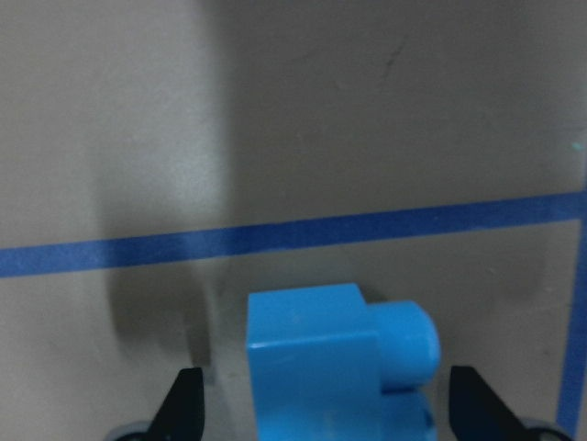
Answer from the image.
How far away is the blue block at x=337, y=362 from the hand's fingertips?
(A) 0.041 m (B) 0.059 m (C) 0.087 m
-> A
